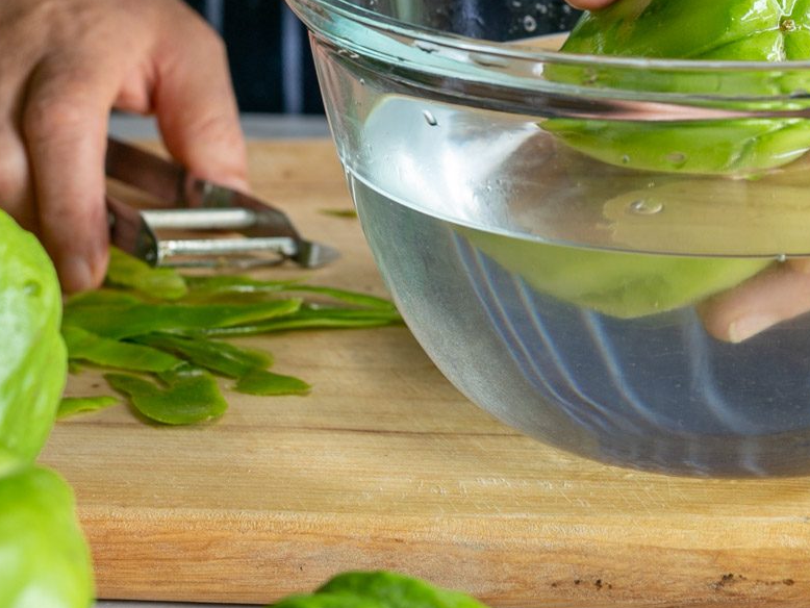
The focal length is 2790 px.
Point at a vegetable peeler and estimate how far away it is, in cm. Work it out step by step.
Position in the image: (198, 220)
Endpoints: (104, 167), (332, 260)
Size in pixels = √((332 - 104)² + (260 - 167)²) = 246 px
True size ≈ 10.0 cm
Depth = focal length × true size / size in pixels = 2790 × 10.0 / 246 = 113.4 cm
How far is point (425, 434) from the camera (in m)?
0.962
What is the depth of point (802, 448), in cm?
88.4
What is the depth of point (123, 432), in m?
0.968
